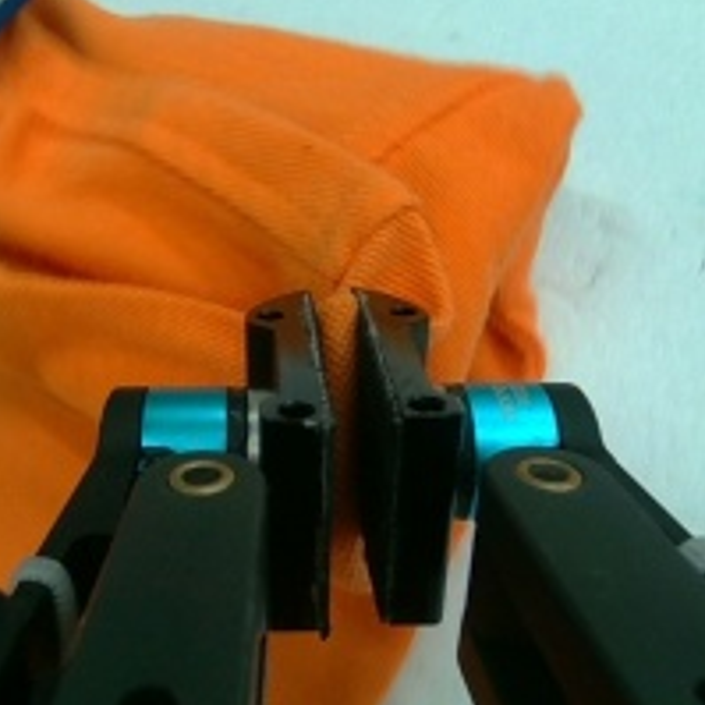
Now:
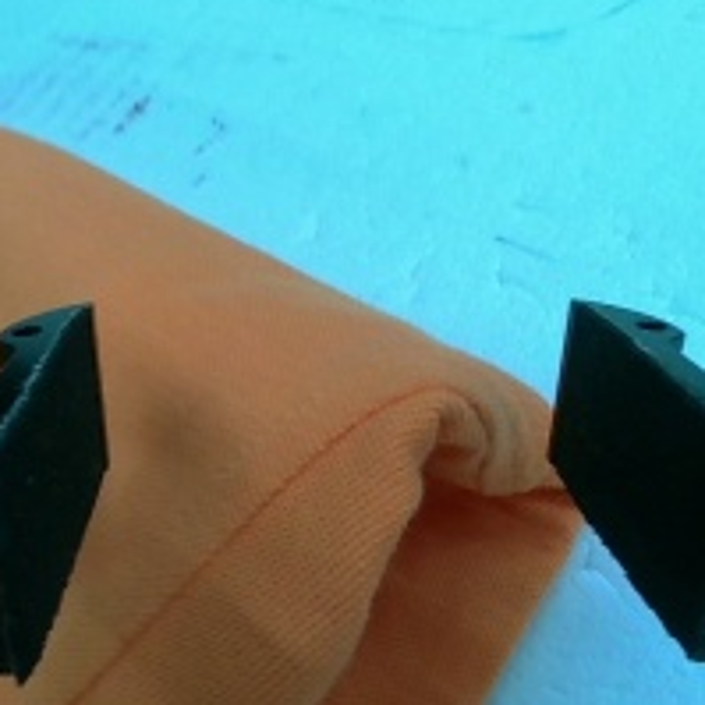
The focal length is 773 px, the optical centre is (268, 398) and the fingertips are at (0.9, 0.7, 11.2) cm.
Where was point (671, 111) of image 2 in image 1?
[591, 43]
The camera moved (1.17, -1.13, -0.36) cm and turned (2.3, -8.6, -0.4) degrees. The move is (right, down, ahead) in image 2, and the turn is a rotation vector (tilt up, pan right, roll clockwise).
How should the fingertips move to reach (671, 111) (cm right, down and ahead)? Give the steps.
Match in image 1: (591, 43)
Lens distortion: small
Corrected for the turn = (591, 43) rotated by (-2.3, 8.6, 0.4) degrees = (733, 57)
Parallax in x = 733 - 671 = 62 px
Pixels from centre = 733 - 268 = 465 px
Depth = (focal length * move right - pixels from centre * move ahead) / parallax = (773 * 1.17 - 465 * (-0.36)) / 62 = (904.41 - (-167.4)) / 62 = 1071.81 / 62 = 17.3 cm
Right of the camera = (x - centre x) * depth / focal length = (671 - 268) * 17.3 / 773 = 9.0 cm
Down from the camera = (y - centre y) * depth / focal length = (111 - 398) * 17.3 / 773 = -6.4 cm
From the fingertips = (right, down, depth) - fingertips = (9.0, -6.4, 17.3) - (0.9, 0.7, 11.2) = (8.1, -7.1, 6.1) cm
Between the fingers? no
